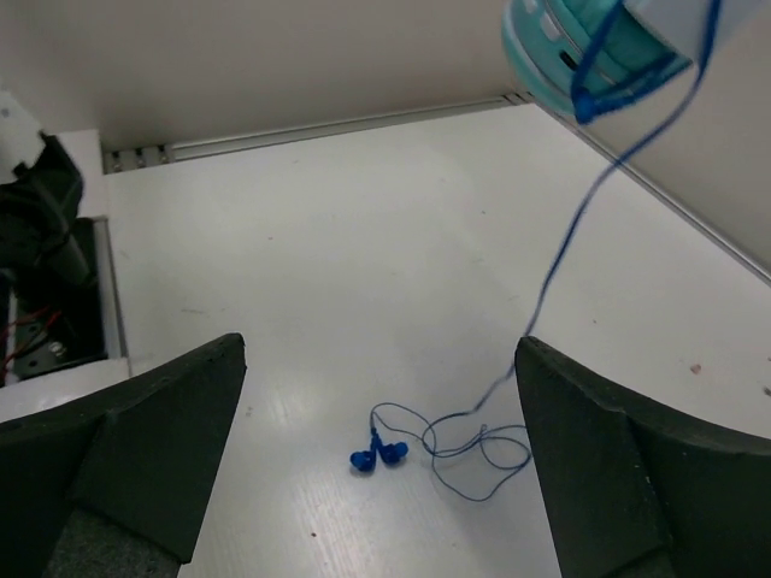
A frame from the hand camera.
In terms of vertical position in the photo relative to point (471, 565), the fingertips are further up.
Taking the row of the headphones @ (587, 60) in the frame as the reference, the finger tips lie below it.
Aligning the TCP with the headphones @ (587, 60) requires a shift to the right.
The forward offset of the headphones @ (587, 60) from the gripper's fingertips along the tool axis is 10 centimeters.
